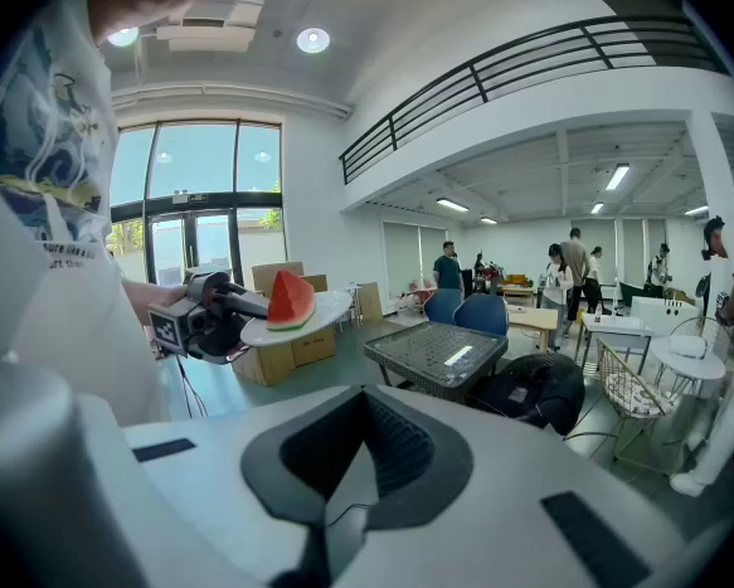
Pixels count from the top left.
depth of point column 297, row 180
Report lengths in m. Round it. Return JSON.
=> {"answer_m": 3.3}
I'd like the distance from the camera to the plate at pixel column 325, row 314. Report lengths in m. Round it. Return JSON.
=> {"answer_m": 0.2}
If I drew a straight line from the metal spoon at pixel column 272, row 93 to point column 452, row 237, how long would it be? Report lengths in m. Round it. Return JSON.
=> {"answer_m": null}
point column 380, row 150 further from lens than the watermelon slice
Return JSON.
=> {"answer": true}
